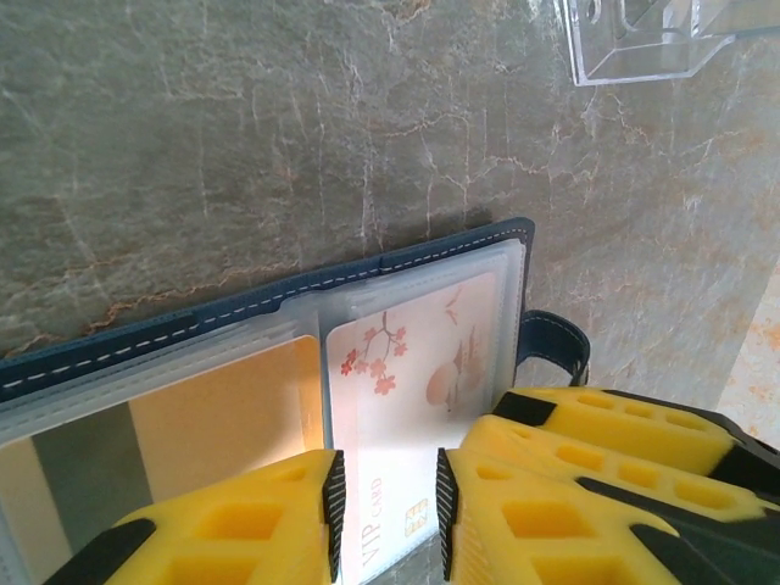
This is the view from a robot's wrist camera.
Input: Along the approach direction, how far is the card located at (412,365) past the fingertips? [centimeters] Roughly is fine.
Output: About 3 cm.
